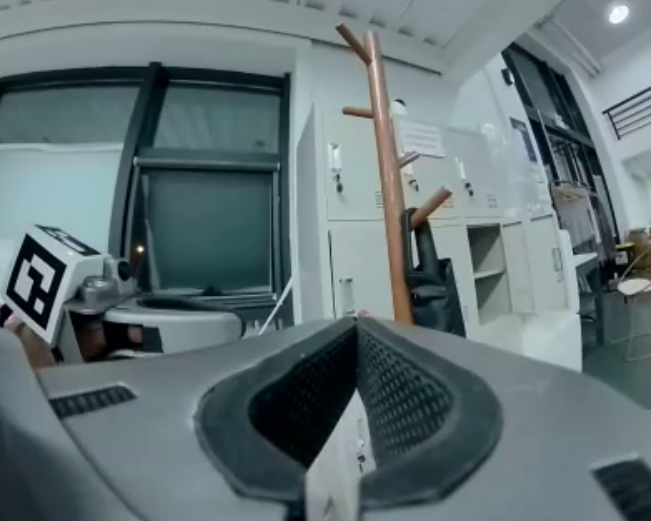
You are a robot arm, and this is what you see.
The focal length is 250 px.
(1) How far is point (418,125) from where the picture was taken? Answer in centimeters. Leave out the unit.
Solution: 89.5
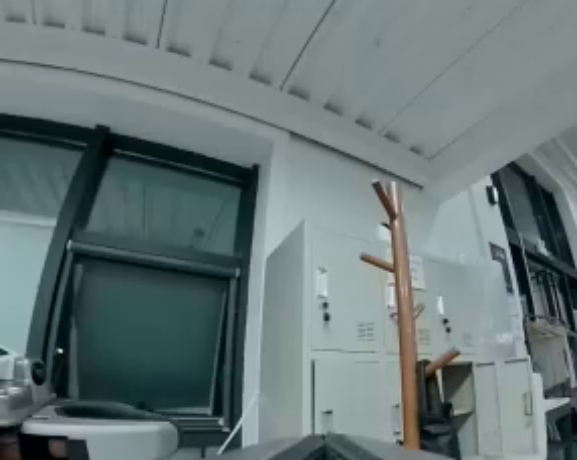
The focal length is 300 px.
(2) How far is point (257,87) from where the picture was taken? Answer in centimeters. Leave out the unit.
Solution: 178.7
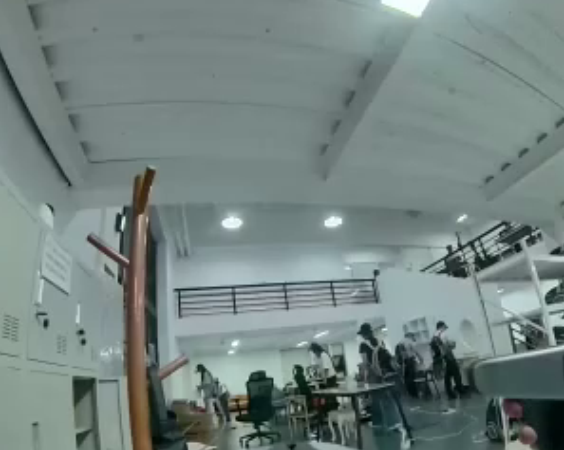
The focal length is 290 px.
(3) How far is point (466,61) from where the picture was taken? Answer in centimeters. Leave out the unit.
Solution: 166.3
